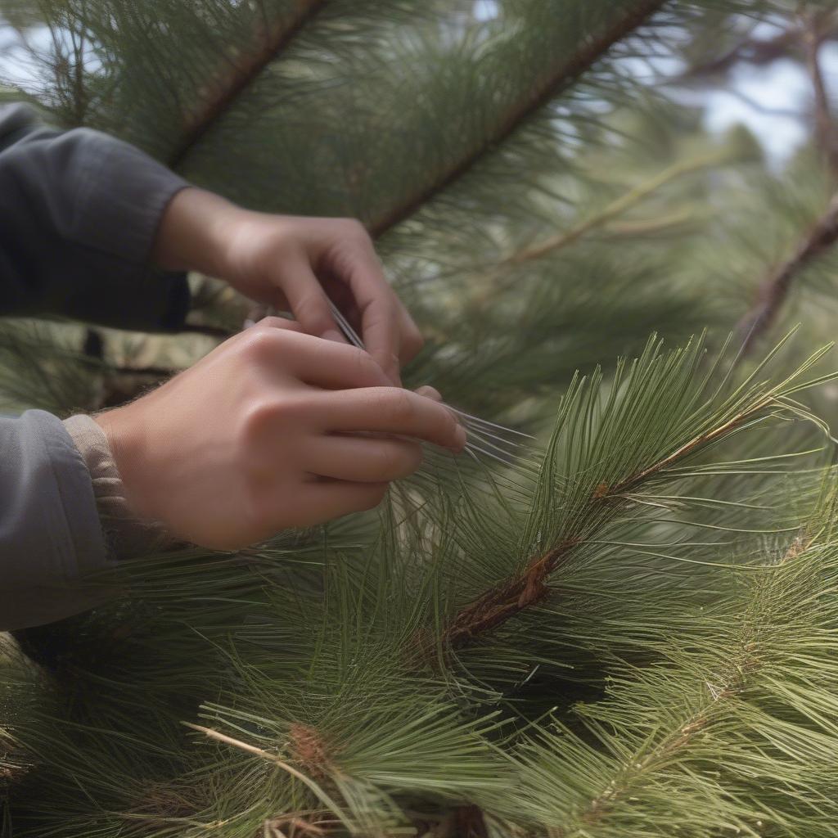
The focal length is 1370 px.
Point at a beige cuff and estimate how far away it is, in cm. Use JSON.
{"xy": [114, 495], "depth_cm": 58.9}
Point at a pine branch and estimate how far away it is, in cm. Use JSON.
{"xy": [596, 515], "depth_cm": 56.0}
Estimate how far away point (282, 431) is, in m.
0.569
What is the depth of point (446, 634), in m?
0.585
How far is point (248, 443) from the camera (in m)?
0.567
